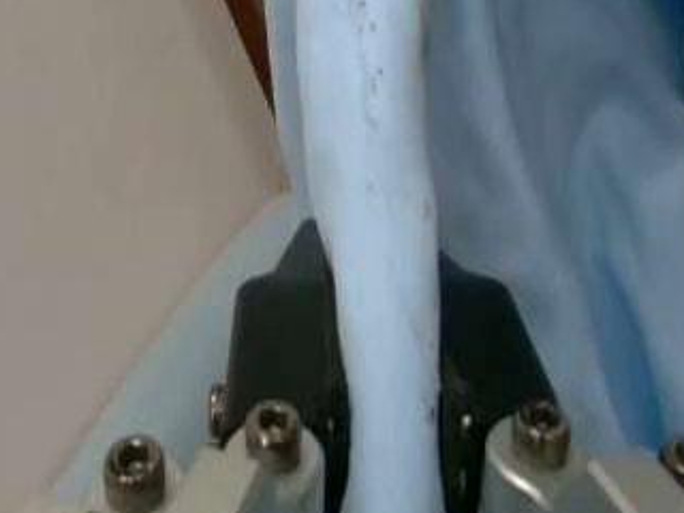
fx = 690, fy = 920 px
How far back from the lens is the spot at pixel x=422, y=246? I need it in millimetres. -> 116 mm
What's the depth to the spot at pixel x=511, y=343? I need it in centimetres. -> 11.5 cm
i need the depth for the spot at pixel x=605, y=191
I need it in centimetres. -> 18.2 cm
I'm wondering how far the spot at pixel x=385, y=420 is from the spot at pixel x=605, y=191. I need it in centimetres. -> 10.2 cm
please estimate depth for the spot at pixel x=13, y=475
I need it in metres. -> 0.533 m
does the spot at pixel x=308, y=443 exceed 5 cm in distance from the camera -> yes
